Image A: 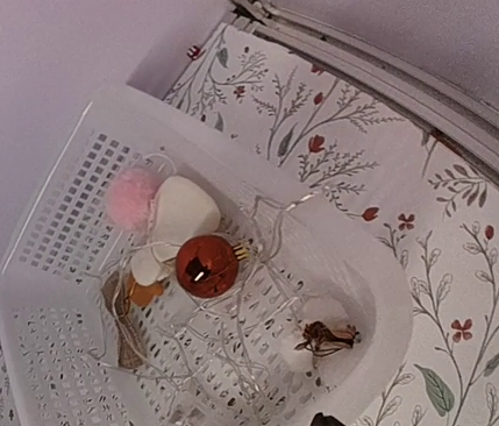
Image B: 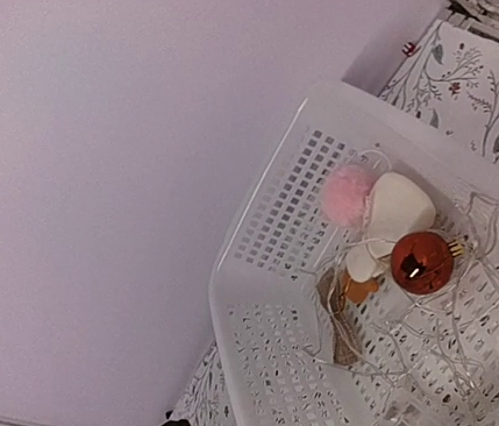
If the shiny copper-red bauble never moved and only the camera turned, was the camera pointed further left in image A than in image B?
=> no
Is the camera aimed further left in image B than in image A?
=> yes
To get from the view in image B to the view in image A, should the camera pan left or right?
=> right
